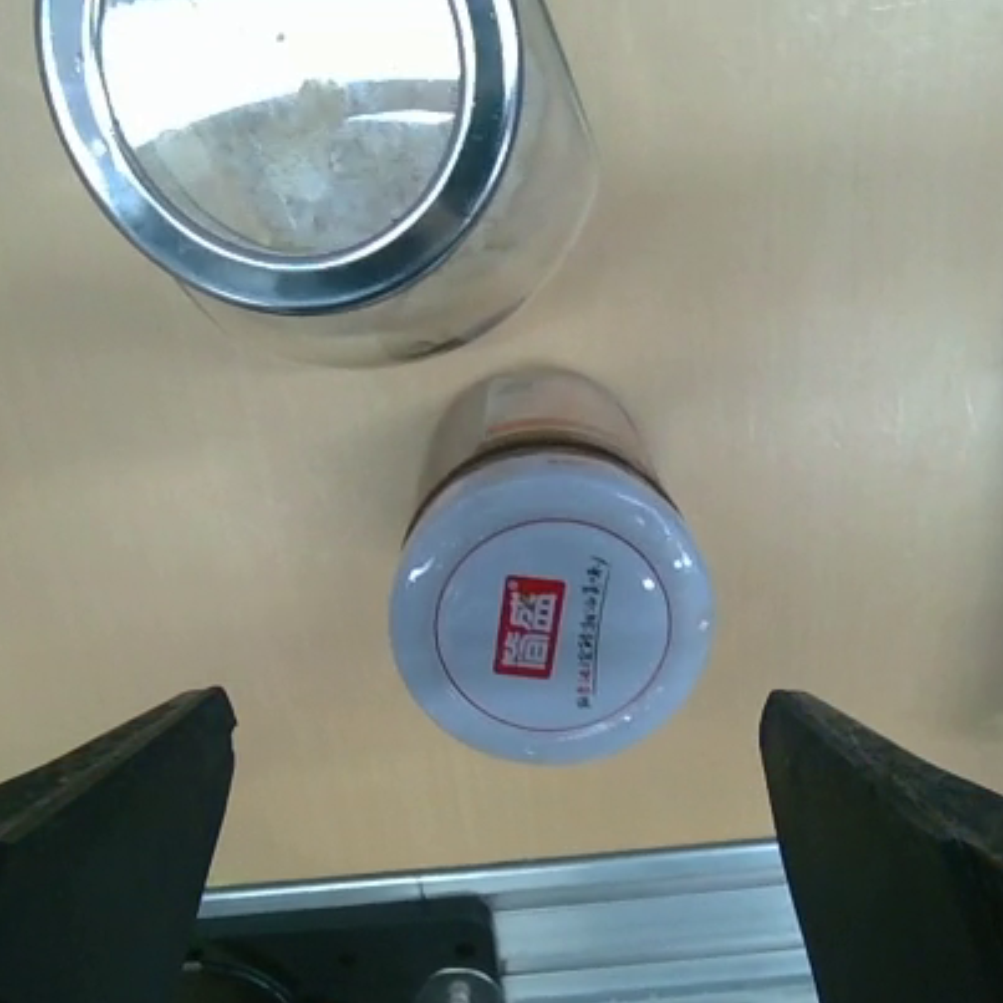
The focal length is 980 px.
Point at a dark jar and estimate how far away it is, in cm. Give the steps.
Pixel: (553, 615)
Opposite edges: (392, 645), (672, 505)
Span in the image = √((672 − 392)² + (645 − 505)²) = 313 px
Physical span ≈ 5.9 cm
Distance from the camera = focal length × physical span ÷ span in the image = 980 × 5.9 ÷ 313 = 18.5 cm
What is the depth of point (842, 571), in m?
0.287
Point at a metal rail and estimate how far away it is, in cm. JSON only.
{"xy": [553, 951], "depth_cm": 34.3}
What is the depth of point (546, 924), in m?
0.338
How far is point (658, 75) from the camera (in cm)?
23.3
